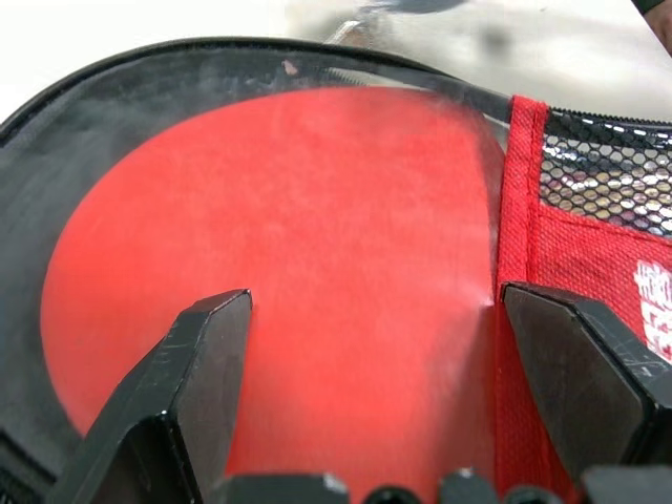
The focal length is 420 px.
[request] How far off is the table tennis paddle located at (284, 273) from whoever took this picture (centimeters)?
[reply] The depth is 11.3 cm.
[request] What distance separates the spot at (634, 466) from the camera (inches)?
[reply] 2.4 in.
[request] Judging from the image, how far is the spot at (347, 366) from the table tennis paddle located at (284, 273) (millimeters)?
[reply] About 31 mm, straight-line.
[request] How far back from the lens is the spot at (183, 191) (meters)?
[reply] Around 0.127 m.
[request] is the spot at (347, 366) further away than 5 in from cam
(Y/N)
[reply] N
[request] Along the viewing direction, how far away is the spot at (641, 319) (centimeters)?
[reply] Maybe 10.2 cm.
